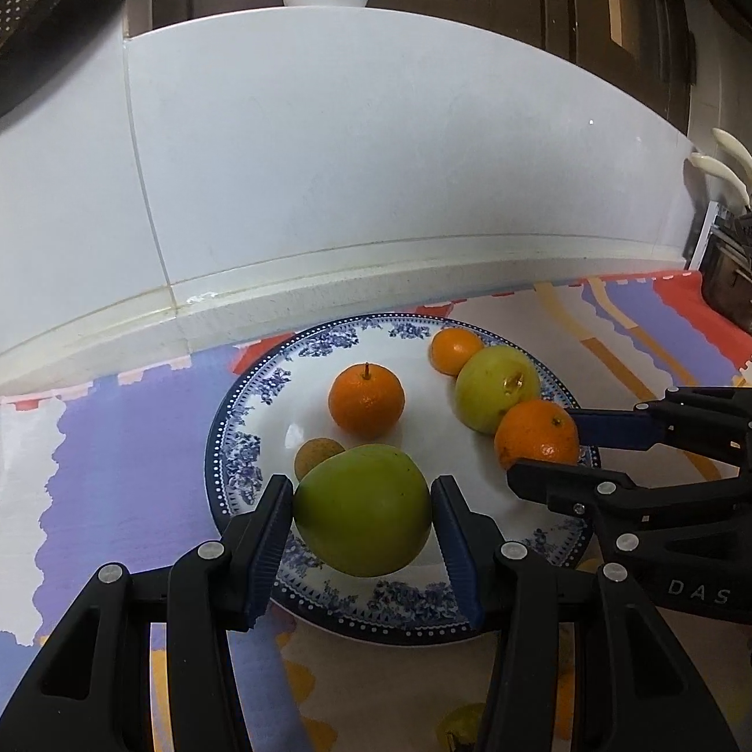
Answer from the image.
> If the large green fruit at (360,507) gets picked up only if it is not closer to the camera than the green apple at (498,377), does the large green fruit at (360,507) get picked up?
no
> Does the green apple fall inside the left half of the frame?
no
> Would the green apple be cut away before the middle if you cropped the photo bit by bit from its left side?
no
